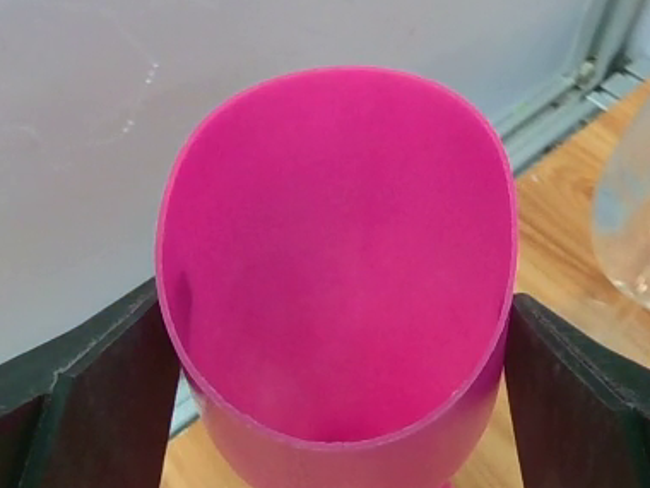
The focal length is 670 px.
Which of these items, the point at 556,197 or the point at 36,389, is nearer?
the point at 36,389

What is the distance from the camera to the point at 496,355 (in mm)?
128

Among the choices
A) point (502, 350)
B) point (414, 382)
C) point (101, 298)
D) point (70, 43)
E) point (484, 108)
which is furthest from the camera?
point (484, 108)

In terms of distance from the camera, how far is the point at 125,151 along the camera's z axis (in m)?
0.268

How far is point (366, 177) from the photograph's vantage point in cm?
16.1

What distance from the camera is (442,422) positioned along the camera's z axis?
0.116 meters

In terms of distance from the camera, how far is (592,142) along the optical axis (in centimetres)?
42.2

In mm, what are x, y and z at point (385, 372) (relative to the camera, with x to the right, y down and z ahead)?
(17, 36, 189)

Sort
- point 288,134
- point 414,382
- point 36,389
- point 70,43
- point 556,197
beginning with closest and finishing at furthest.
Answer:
point 36,389
point 288,134
point 414,382
point 70,43
point 556,197

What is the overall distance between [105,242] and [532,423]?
0.220 metres

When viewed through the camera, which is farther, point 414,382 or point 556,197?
point 556,197

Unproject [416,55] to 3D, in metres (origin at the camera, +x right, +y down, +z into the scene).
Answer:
(0.050, -0.103, 0.360)

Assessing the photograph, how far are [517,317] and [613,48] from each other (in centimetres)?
42.4

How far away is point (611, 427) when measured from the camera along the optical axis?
3.39 inches

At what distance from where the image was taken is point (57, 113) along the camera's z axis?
236 millimetres

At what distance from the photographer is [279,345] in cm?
18.0

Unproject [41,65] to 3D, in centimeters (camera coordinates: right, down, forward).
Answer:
(-9.3, -5.9, 22.0)

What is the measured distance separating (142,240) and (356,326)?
0.515ft

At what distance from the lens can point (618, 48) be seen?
48.7cm

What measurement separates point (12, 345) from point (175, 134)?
0.117m

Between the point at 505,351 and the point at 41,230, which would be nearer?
the point at 505,351

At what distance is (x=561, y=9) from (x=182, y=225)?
1.277 feet
